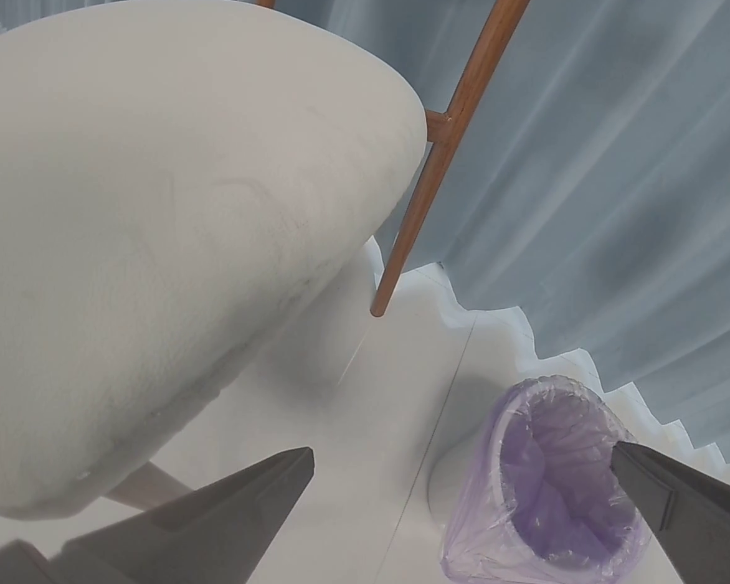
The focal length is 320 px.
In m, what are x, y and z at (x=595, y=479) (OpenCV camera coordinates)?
(0.291, 0.258, 0.319)

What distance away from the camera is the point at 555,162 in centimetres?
40.5

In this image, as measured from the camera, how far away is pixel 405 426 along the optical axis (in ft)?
1.750

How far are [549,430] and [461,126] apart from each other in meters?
0.399

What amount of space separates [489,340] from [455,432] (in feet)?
0.783

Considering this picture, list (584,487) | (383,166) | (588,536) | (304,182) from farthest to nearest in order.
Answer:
(584,487) > (588,536) > (383,166) > (304,182)

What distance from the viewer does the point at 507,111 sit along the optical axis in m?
0.406

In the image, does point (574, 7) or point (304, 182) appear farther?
point (574, 7)

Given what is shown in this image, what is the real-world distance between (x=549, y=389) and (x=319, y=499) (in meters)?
0.365

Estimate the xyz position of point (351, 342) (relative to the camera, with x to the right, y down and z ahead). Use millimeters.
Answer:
(-26, 93, 610)

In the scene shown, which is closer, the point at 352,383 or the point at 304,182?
the point at 304,182

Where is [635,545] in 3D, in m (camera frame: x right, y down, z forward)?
(0.278, 0.294, 0.215)

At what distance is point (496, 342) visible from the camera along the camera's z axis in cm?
68.4

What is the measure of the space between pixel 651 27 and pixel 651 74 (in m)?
0.061

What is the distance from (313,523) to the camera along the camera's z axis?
416 mm

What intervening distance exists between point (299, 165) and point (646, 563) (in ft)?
3.004

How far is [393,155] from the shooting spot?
172 mm

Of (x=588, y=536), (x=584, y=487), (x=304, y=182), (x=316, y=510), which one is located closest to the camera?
(x=304, y=182)

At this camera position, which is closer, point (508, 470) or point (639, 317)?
point (508, 470)

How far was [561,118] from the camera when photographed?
37.6 centimetres

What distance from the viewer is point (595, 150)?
1.106ft

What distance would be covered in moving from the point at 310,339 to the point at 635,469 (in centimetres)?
56.0

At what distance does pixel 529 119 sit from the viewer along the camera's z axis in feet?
1.356
